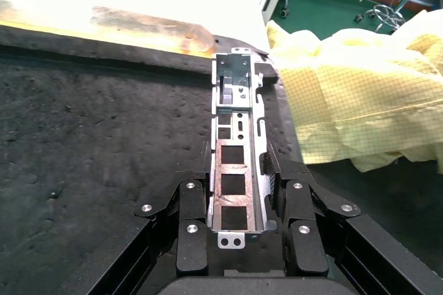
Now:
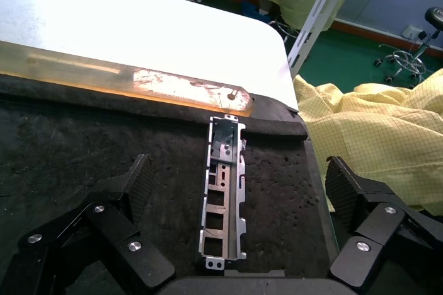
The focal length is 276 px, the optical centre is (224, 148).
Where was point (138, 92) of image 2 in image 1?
[76, 30]
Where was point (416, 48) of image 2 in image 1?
[396, 1]
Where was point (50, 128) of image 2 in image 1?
out of view
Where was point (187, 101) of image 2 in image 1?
[136, 41]
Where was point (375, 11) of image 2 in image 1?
out of view
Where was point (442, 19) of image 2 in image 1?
out of view
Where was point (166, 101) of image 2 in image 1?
[108, 40]
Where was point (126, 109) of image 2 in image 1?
[57, 50]
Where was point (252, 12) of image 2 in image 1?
out of view
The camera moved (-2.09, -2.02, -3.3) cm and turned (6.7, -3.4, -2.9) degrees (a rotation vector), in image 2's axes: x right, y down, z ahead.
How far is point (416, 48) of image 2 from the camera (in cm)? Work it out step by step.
Same point in image 1: (396, 1)
Lens distortion: small
With the camera's turn undone = (396, 1) rotated by (-6.7, 3.4, 2.9) degrees = (416, 44)
Disparity in y = 44 - 48 = -4 px, too small to triangulate
Estimated depth: about 261.3 cm
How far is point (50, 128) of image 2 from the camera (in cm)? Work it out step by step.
Same point in image 1: out of view, so can't triangulate
Estimated depth: about 23.2 cm
